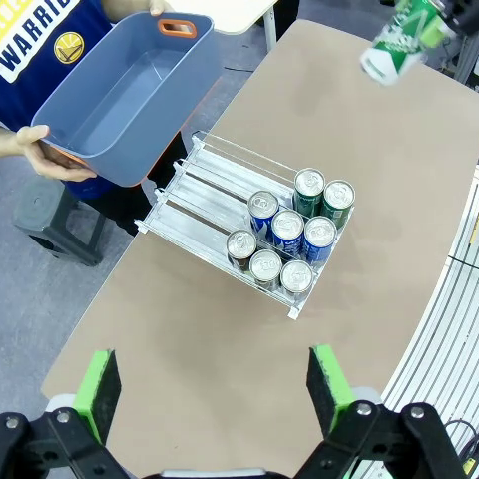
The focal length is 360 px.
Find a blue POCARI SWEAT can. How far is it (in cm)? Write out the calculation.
Position in the image: (319, 234)
Endpoints: (304, 239), (334, 242)
Size in the image = √((334 - 304)² + (242 - 239)²) = 30 px
Real size ≈ 4.8 cm
Distance from the camera = focal length · real size / size in the image = 360 · 4.8 / 30 = 57.6 cm
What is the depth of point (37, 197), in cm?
145.6
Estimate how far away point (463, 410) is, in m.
0.625
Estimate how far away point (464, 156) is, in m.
0.672
